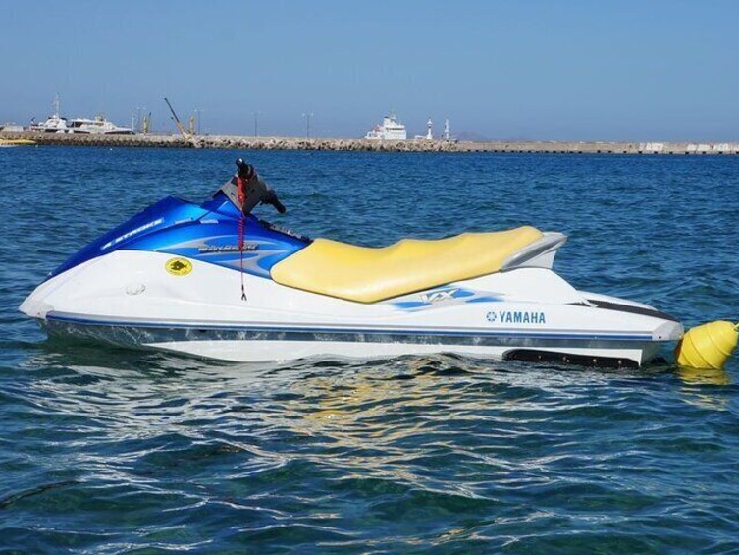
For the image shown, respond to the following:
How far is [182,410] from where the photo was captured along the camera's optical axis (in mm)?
6902

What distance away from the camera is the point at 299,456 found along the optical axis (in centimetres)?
599

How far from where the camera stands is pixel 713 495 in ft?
18.4

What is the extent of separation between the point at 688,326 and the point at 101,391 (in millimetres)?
5862

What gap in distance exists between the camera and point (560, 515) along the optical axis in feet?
17.2

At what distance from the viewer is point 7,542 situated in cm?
482

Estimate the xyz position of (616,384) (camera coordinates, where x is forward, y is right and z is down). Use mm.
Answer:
(7699, 1823, 788)

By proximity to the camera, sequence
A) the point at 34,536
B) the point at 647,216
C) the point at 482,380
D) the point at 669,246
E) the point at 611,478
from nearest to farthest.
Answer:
the point at 34,536
the point at 611,478
the point at 482,380
the point at 669,246
the point at 647,216

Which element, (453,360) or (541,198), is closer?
(453,360)

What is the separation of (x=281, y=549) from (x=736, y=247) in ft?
48.2

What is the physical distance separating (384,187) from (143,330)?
32404mm

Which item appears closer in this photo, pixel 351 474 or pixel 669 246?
pixel 351 474

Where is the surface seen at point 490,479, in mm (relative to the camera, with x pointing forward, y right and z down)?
(5717, 660, 1105)

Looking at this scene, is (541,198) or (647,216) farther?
(541,198)

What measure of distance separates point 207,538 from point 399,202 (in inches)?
969

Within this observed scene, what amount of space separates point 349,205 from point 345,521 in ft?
73.7

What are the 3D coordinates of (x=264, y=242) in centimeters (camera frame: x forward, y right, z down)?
(811, -81, -27)

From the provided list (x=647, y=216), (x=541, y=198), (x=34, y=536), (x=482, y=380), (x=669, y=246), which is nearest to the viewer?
(x=34, y=536)

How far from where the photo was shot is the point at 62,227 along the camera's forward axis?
18.8 meters

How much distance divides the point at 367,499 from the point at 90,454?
5.63ft

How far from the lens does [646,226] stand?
2209 cm

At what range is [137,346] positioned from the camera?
8.16m

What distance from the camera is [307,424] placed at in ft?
21.6
